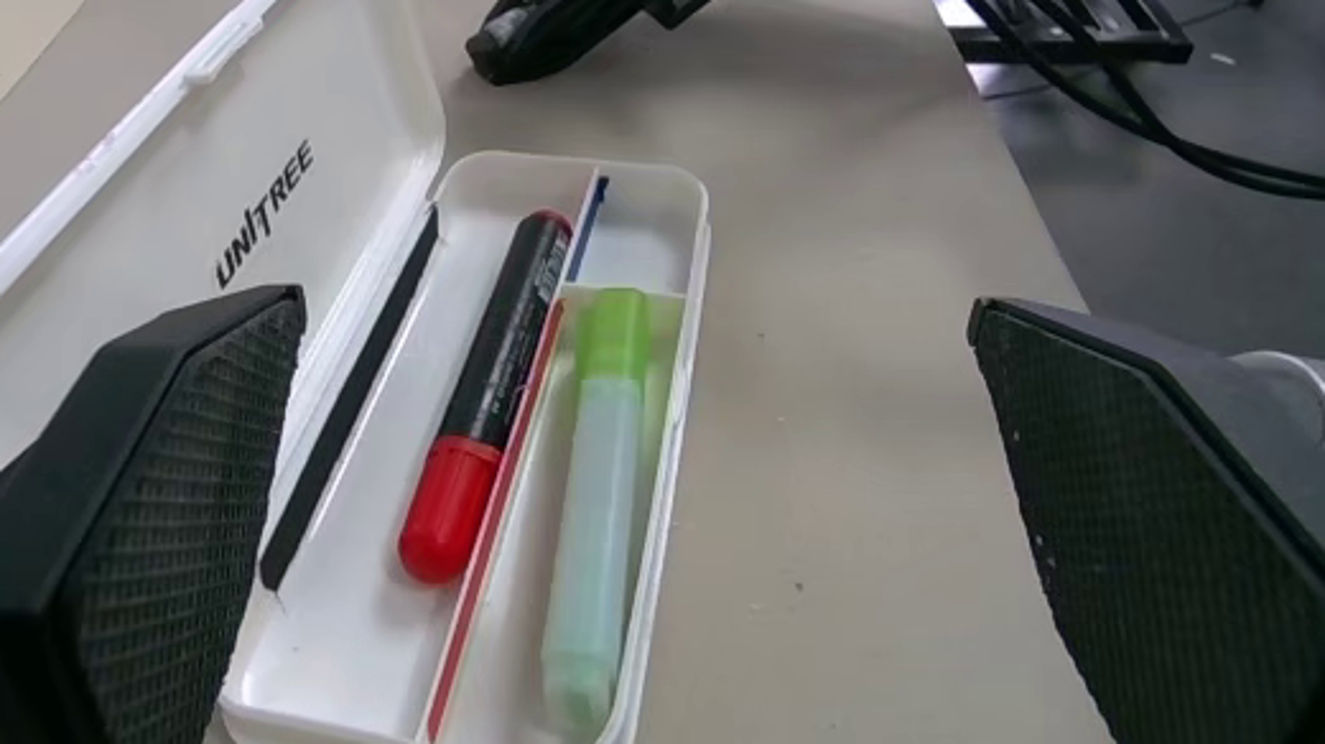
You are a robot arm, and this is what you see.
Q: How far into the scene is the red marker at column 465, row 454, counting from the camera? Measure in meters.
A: 0.245 m
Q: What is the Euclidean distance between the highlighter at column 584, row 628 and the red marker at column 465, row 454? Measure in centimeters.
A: 5.3 cm
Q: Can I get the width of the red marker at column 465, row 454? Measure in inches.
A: 0.6 in
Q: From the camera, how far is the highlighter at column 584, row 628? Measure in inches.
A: 8.4 in
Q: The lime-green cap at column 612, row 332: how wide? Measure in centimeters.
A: 1.9 cm
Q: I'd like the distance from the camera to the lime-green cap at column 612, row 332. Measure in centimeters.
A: 27.5 cm
